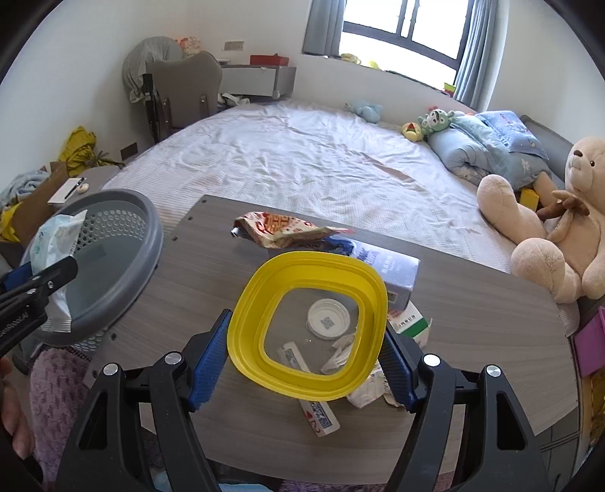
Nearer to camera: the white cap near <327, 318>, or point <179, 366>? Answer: Point <179, 366> is the nearer one.
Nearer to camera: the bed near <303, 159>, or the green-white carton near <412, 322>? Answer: The green-white carton is the nearer one.
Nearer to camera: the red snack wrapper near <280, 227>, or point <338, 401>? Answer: Point <338, 401> is the nearer one.
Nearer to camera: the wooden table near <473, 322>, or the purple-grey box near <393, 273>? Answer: The purple-grey box is the nearer one.
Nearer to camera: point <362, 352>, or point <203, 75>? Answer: Point <362, 352> is the nearer one.
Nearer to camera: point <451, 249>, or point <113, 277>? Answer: Point <113, 277> is the nearer one.
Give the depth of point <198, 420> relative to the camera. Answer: That's 0.136 m.
